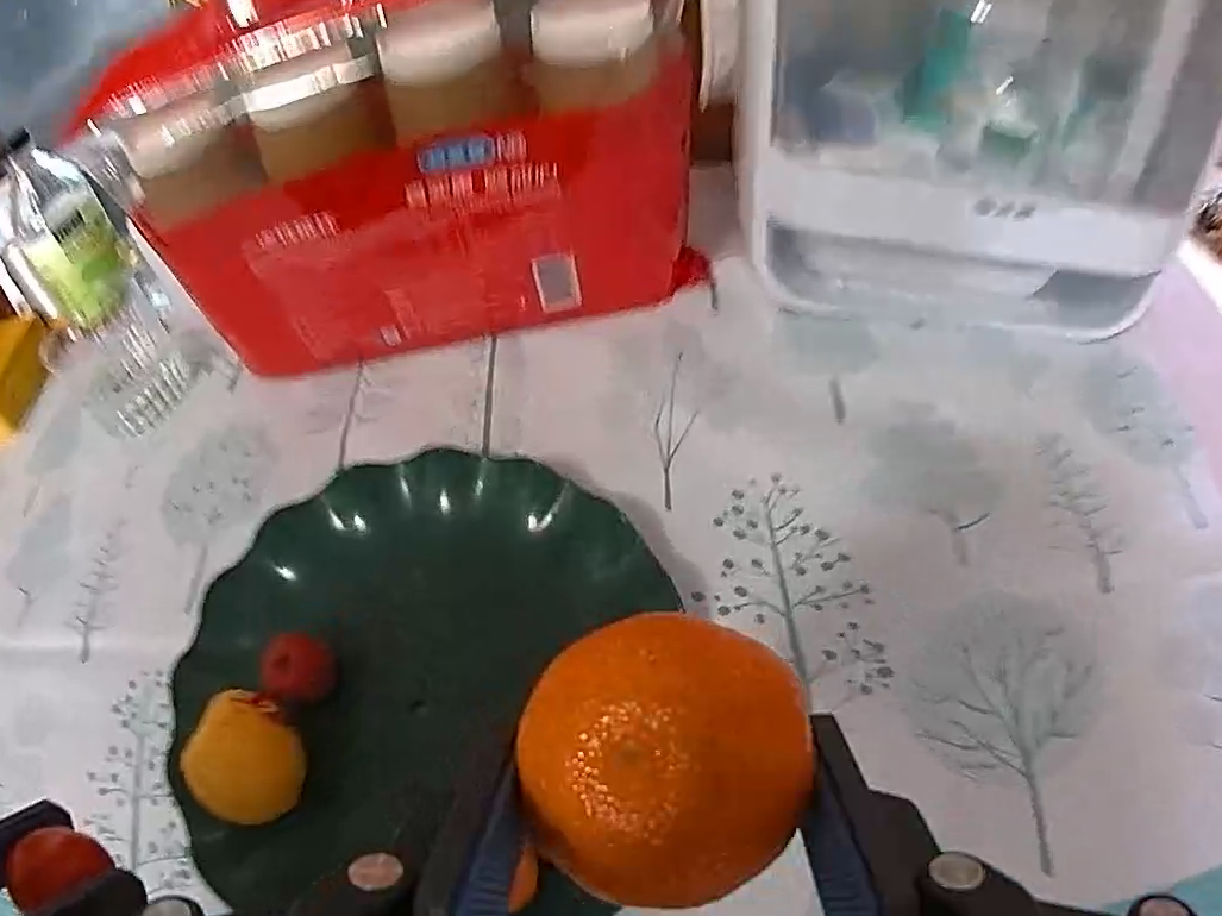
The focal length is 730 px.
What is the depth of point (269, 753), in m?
0.245
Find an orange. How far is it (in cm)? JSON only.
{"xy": [663, 746], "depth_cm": 9.9}
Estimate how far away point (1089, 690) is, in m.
0.284
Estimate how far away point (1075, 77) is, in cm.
25.0
